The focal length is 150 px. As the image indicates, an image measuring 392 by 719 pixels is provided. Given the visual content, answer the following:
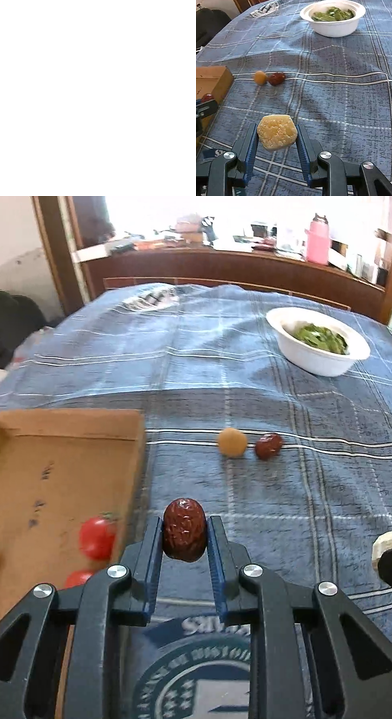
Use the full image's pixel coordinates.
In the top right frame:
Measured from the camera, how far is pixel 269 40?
35.5 cm

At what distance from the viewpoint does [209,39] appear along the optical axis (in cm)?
104.0

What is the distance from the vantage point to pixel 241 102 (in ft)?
0.83

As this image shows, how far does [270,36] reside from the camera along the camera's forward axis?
0.37m

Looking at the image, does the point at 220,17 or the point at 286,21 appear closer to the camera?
the point at 286,21

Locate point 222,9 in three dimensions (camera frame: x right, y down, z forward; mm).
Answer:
(-748, -953, 1224)

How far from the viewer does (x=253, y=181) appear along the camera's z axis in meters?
0.16

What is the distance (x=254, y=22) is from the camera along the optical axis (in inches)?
18.67

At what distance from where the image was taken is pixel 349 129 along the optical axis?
17.4 centimetres

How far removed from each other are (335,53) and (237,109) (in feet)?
0.68

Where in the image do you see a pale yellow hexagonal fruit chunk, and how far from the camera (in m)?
[277, 134], 0.105 m

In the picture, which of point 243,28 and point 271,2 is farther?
point 271,2

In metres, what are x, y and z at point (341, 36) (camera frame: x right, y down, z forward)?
(0.105, -0.130, 0.282)

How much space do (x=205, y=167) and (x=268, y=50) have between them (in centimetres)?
28.9

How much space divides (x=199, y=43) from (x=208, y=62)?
2.854ft

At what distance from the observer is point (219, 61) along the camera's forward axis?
0.36m

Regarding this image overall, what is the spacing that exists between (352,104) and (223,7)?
1.65 m

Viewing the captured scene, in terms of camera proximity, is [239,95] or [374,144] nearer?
[374,144]
